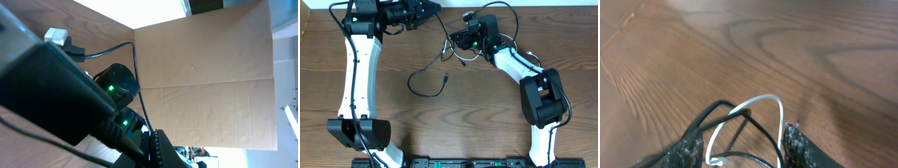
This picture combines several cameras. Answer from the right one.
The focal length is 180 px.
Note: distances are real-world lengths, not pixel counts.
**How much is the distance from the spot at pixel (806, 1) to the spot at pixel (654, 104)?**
0.341 metres

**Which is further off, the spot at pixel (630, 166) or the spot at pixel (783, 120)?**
the spot at pixel (630, 166)

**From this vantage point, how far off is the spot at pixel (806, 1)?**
0.302 metres

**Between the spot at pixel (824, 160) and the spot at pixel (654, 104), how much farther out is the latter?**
0.280 metres

